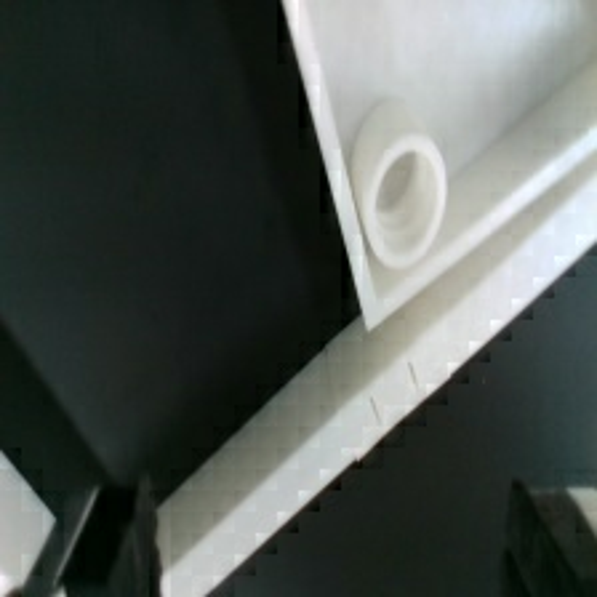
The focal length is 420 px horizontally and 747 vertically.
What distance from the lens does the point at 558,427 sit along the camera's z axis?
26.8 centimetres

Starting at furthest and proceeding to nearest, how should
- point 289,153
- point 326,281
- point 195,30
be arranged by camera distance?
point 326,281 → point 289,153 → point 195,30

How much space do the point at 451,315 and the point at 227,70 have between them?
114mm

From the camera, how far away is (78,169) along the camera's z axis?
0.575ft

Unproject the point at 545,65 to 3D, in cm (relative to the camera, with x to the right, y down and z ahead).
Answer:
(10.9, -5.8, 19.0)

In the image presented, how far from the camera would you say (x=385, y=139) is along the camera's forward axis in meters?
0.166

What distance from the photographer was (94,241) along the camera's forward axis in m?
0.185

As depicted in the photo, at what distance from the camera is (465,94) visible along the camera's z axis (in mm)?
188

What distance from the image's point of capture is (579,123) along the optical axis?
17.9 cm

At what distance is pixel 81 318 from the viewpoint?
0.195 metres

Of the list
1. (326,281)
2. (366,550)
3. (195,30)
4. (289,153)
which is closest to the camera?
(195,30)

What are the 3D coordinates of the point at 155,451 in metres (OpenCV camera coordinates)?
(-0.078, 0.047, 0.225)

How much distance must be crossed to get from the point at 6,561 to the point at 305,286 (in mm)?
159

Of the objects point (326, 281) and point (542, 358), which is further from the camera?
point (542, 358)

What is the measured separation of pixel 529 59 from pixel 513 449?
0.468ft

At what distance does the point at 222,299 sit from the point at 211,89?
5.8 centimetres

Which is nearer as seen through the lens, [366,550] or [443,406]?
[443,406]

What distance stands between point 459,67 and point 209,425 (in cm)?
15.7

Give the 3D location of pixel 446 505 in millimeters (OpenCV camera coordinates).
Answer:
(93, 77, 275)

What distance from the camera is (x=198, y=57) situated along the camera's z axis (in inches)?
6.64

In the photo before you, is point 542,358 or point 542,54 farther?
point 542,358

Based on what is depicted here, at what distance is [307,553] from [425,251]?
146 mm

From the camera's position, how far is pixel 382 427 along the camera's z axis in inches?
7.95
